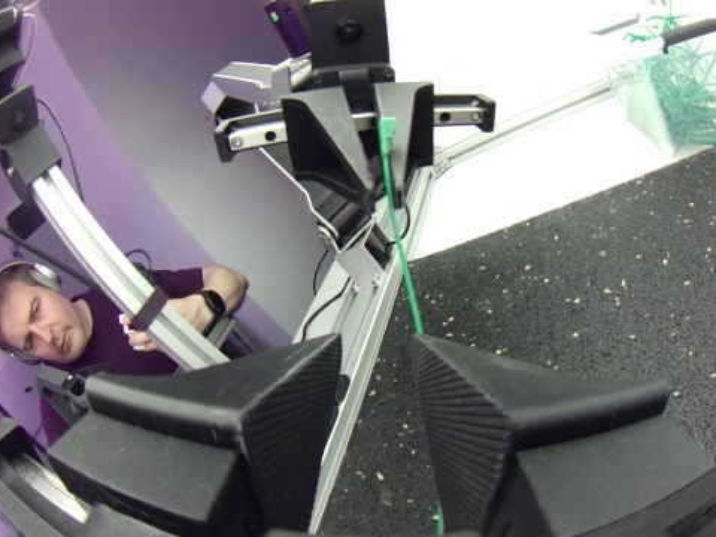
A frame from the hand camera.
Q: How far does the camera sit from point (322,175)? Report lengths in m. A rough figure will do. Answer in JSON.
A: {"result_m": 0.17}
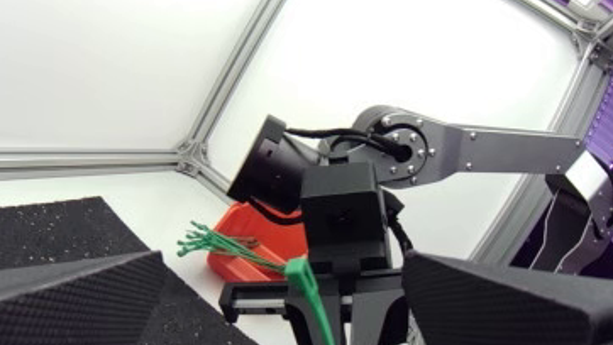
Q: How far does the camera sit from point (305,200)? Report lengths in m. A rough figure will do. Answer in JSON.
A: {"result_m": 0.21}
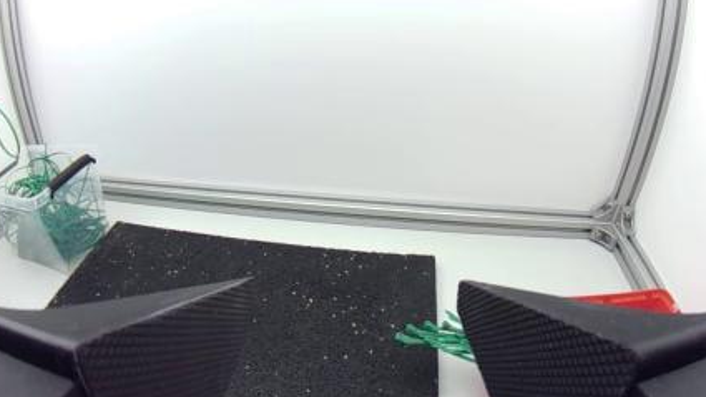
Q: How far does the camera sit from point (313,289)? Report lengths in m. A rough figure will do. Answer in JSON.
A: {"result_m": 0.52}
